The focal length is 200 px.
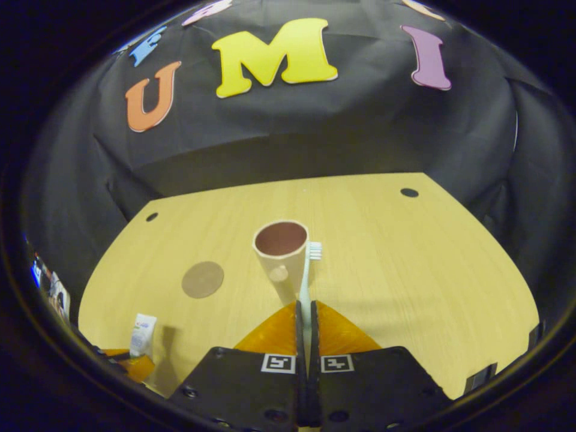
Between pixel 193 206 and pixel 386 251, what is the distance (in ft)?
1.782

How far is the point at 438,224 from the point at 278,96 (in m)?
0.523

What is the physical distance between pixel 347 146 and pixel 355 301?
463 millimetres

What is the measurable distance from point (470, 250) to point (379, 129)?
0.423 metres

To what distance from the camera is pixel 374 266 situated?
289 millimetres

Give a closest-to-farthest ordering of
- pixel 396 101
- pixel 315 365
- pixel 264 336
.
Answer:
1. pixel 315 365
2. pixel 264 336
3. pixel 396 101

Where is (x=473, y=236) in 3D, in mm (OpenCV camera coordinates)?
(402, 37, 286)

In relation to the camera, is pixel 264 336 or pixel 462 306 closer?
pixel 264 336

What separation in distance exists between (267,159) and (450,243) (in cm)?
52.7

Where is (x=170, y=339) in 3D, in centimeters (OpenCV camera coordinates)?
(-20.0, 21.5, 21.3)

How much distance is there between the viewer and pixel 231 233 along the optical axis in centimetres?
42.3

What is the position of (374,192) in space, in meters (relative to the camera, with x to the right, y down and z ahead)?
(0.223, -0.075, 0.482)

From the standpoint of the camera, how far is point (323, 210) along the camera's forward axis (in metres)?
0.443

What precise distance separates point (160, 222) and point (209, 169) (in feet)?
0.807

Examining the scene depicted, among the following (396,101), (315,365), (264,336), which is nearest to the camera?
(315,365)

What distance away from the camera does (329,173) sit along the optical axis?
0.584 meters

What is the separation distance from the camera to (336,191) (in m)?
0.511

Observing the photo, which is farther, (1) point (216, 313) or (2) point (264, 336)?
(1) point (216, 313)

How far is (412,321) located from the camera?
19.1cm

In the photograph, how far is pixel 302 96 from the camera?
1.401 feet

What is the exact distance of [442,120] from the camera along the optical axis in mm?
405

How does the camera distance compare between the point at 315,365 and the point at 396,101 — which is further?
the point at 396,101

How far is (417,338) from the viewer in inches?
6.61
